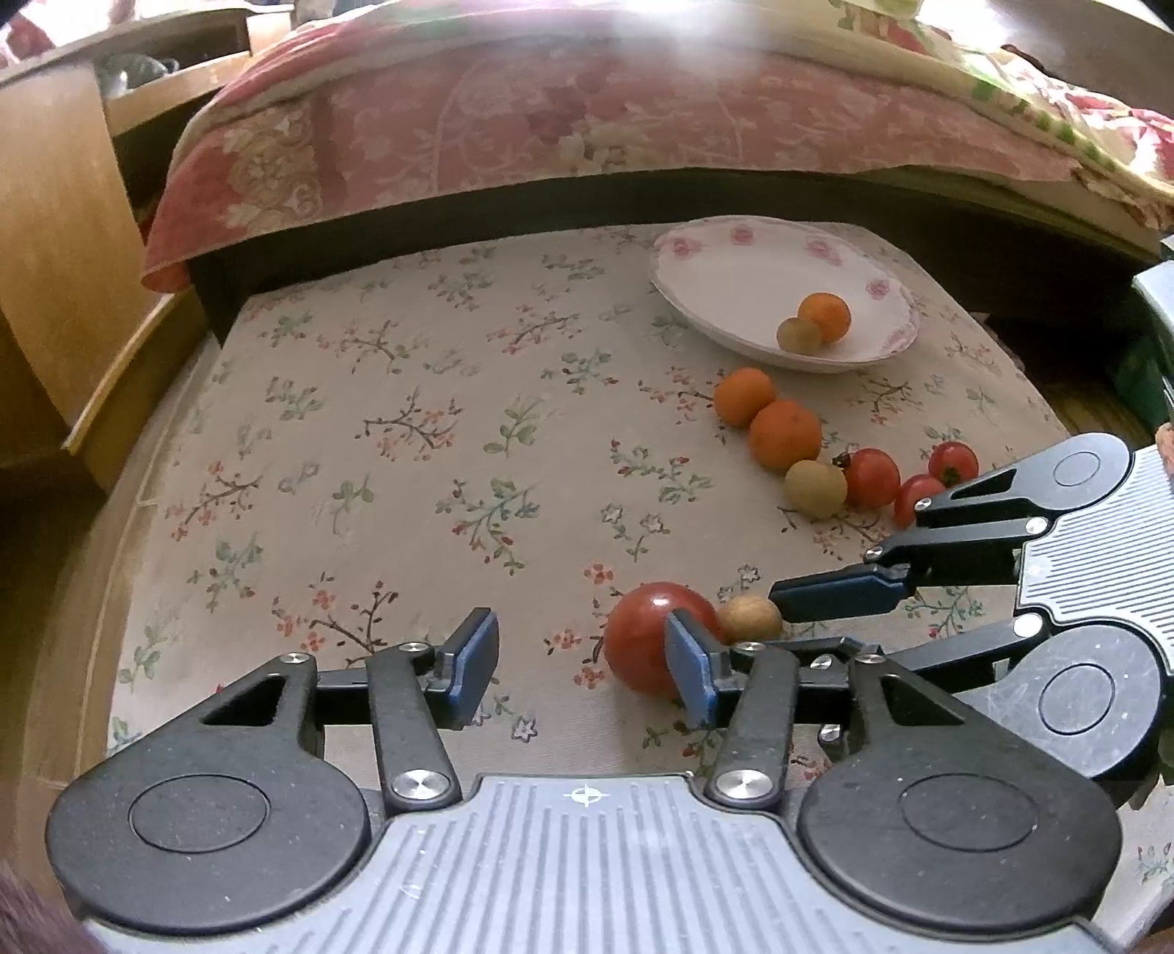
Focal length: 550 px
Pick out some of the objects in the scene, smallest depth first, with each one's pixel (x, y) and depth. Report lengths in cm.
- red cherry tomato: [634, 633]; 17.3 cm
- small brown fruit: [748, 617]; 19.0 cm
- red cherry tomato: [919, 486]; 22.8 cm
- small brown fruit: [816, 489]; 23.1 cm
- red cherry tomato: [953, 463]; 23.2 cm
- red cherry tomato: [872, 478]; 23.4 cm
- orange fruit: [784, 433]; 24.5 cm
- orange fruit: [745, 392]; 26.3 cm
- small brown fruit: [797, 335]; 29.2 cm
- orange fruit: [828, 311]; 29.6 cm
- pink floral blanket: [407, 100]; 32.0 cm
- white plate: [734, 279]; 35.8 cm

